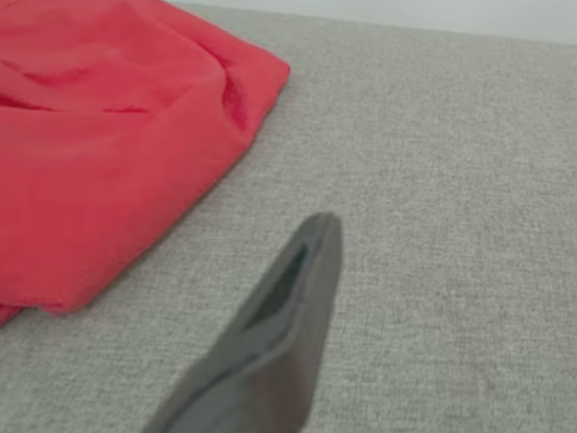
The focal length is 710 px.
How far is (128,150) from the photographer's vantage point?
0.252 metres

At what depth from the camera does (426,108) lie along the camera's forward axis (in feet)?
1.036

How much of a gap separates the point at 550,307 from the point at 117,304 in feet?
0.430

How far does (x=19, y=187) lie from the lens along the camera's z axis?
0.224 meters

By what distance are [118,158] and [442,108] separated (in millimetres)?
144

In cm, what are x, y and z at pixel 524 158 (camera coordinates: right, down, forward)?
(9.5, -2.3, 27.7)

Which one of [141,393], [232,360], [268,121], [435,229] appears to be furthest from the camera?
[268,121]

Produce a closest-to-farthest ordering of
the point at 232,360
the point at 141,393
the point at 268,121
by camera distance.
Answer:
the point at 232,360 < the point at 141,393 < the point at 268,121

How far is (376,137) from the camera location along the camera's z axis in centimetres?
29.5

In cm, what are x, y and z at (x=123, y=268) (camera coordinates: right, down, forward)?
(-5.0, 1.6, 23.8)

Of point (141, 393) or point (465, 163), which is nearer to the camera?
point (141, 393)

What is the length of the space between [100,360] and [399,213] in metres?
0.106

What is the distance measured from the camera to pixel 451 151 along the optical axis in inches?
11.22

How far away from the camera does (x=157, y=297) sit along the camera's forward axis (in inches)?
9.02

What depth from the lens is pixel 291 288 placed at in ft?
0.315

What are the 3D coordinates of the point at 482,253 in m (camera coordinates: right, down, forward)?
(0.065, 0.013, 0.233)

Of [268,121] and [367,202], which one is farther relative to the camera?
[268,121]

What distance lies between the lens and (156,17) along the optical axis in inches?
14.27

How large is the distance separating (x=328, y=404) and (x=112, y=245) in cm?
8.1

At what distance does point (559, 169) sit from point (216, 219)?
0.441ft

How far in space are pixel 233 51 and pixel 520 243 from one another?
0.171 metres

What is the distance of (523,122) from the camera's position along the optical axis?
302 mm

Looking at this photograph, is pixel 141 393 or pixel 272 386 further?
pixel 141 393
